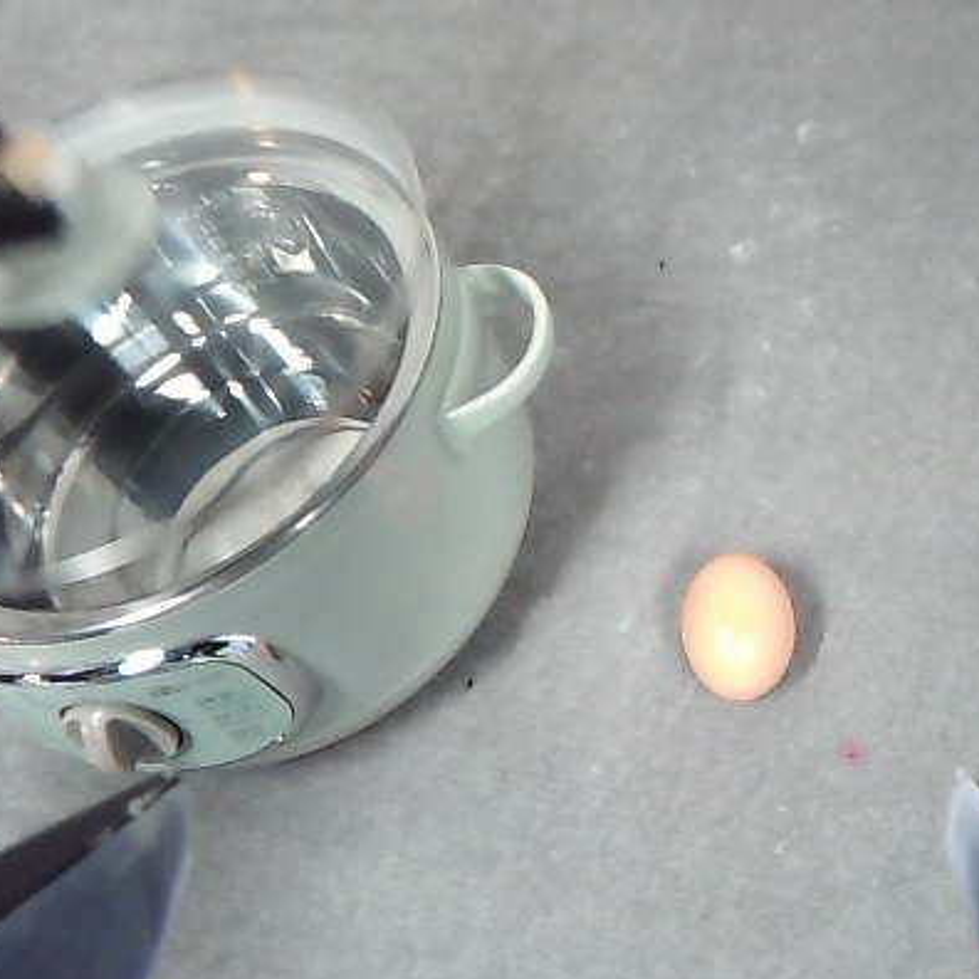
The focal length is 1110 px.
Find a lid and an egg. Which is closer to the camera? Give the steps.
Lid: at (40, 468), depth ≈ 45.7 cm
Egg: at (737, 616), depth ≈ 40.8 cm
Comparison: 40.8 < 45.7
Closer: egg
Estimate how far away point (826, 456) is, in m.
0.474
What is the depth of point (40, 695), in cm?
37.3
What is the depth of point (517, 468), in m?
0.440
